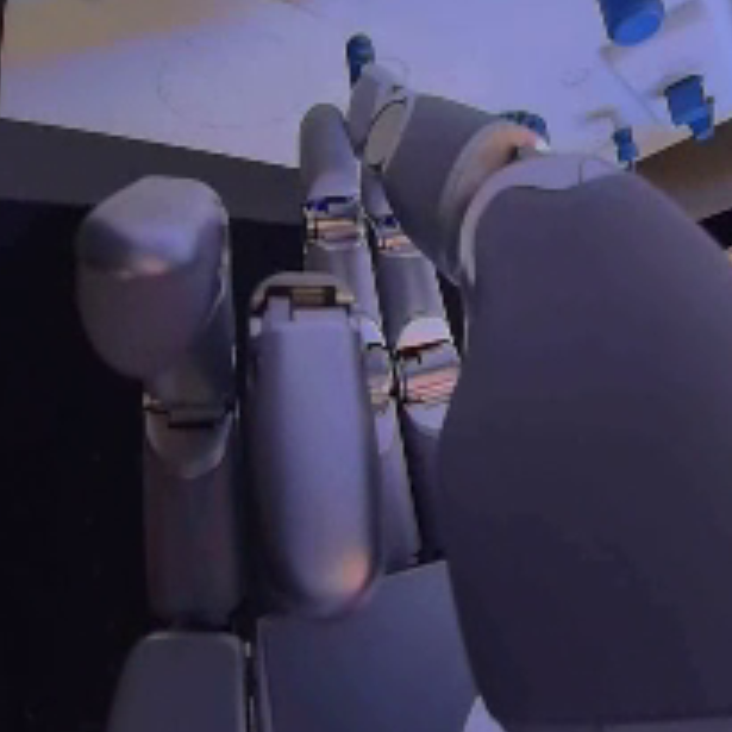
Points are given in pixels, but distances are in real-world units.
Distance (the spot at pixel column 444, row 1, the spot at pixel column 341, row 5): 3.7 cm
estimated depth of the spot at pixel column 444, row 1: 14.9 cm
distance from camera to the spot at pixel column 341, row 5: 14.7 cm
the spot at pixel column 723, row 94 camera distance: 21.2 cm
